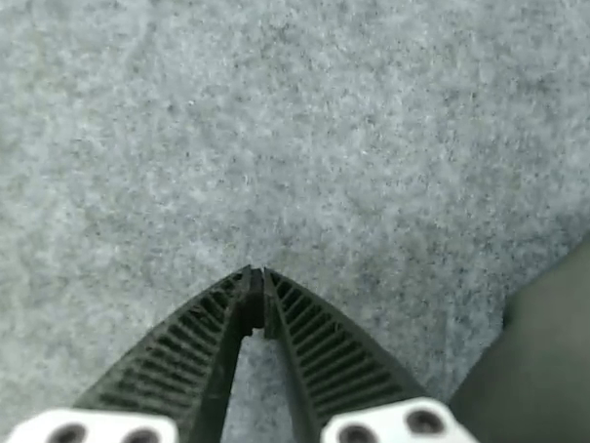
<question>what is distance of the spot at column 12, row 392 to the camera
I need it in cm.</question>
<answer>I'd say 12.9 cm.</answer>
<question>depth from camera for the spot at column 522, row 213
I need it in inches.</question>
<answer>5.7 in, roughly.</answer>
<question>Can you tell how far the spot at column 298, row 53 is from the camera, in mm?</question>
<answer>Close to 141 mm.</answer>
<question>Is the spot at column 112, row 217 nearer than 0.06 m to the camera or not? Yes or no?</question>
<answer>No</answer>
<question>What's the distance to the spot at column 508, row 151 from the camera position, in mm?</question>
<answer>About 144 mm.</answer>
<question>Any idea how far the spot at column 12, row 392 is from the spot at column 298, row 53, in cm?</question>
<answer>Roughly 13.4 cm in a straight line.</answer>
